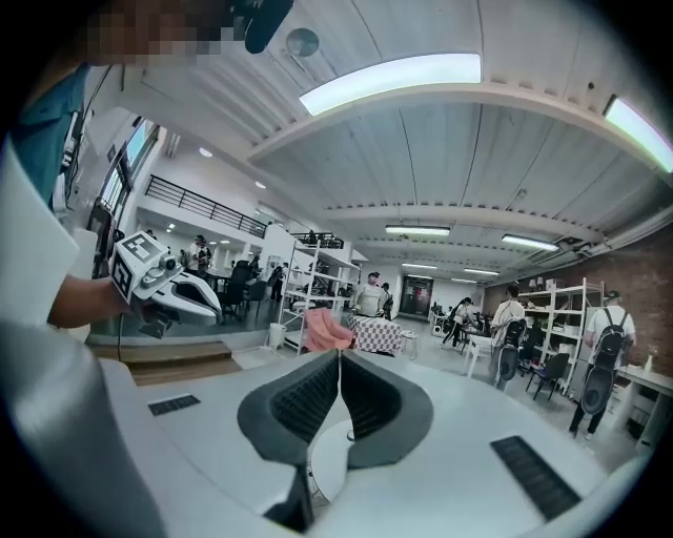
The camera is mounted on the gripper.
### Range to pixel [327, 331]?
3.18 meters

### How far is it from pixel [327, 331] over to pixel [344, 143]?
3.40 meters

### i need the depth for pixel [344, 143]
1.98 meters

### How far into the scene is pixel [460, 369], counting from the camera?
2.97 meters

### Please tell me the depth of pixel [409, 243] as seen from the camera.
5.28 meters

